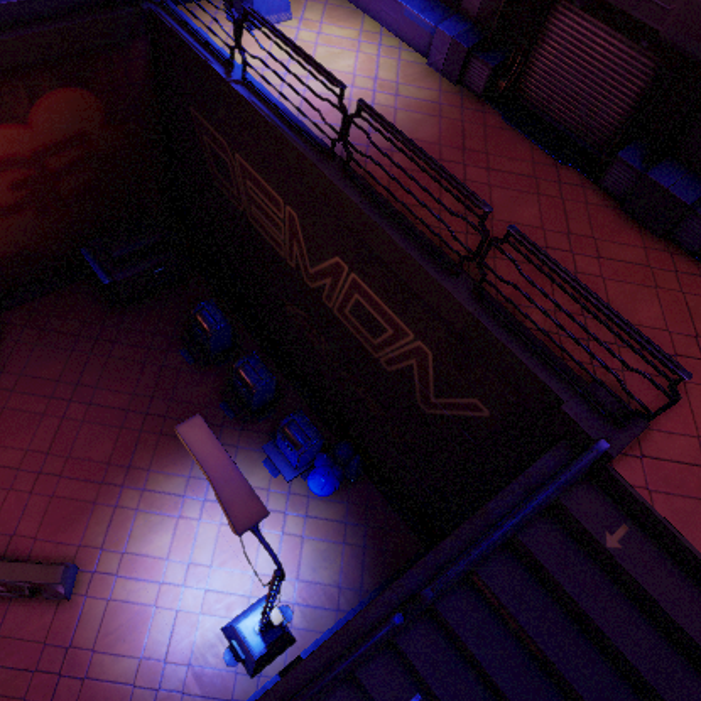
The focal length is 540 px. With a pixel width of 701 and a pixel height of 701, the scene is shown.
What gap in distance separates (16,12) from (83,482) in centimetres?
899

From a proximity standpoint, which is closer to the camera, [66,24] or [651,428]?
[651,428]

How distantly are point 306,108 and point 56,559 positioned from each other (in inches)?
391

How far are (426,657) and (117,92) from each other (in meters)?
12.2

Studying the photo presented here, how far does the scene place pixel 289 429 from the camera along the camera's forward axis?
451 inches

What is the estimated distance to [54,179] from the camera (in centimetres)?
1196

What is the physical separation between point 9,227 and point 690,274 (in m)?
13.8

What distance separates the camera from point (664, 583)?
6.68m

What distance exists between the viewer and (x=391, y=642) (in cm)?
732

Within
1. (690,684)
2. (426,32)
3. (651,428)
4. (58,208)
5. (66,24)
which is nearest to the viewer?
(690,684)

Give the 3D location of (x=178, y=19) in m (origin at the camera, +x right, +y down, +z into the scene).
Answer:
(-3.37, -6.40, 10.47)

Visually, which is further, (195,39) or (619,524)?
(195,39)

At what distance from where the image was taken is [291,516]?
11.5 m

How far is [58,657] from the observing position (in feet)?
30.5

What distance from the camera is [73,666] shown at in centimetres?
927

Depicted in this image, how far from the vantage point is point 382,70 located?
11306 mm

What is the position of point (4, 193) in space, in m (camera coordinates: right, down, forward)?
(-7.55, -3.40, 11.37)

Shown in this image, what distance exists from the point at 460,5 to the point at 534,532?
10137mm

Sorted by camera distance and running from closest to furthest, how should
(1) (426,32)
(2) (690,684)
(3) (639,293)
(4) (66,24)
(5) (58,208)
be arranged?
(2) (690,684)
(3) (639,293)
(4) (66,24)
(1) (426,32)
(5) (58,208)

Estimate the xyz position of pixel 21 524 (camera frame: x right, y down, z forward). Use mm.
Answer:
(-6671, 3522, 10383)

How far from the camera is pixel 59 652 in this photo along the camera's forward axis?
9.34 metres

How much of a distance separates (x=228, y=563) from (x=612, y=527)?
7204 millimetres

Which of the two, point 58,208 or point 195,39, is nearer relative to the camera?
point 195,39
